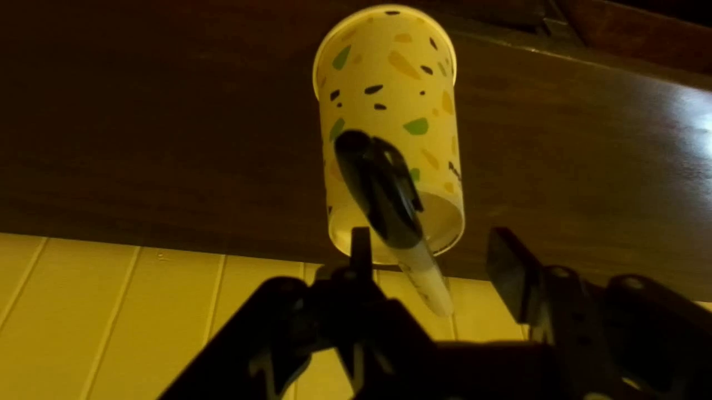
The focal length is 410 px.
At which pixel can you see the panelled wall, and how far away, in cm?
(139, 311), 38.4 cm

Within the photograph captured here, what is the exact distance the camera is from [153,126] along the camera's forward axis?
27.2 centimetres

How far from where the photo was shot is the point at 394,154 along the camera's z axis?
129mm

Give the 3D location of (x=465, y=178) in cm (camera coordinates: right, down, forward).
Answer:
(8.3, -1.9, 31.7)

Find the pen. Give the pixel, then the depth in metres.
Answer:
(384,194), 0.131 metres

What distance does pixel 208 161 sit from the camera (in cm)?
29.9

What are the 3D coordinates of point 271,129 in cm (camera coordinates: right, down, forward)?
(-5.9, -5.0, 27.6)

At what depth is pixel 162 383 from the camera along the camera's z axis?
356 mm

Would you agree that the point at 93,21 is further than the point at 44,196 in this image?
No

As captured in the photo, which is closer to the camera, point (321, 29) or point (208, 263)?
point (321, 29)

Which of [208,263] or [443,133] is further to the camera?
[208,263]

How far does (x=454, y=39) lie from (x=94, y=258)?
1.268 ft

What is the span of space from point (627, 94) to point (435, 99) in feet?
0.509

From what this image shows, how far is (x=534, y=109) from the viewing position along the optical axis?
26.4 centimetres

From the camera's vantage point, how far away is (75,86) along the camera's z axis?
0.245 metres

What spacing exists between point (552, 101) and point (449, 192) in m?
0.143

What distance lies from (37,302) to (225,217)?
0.190m

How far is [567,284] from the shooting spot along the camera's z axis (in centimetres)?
11.8

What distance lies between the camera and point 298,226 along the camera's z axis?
0.368 metres
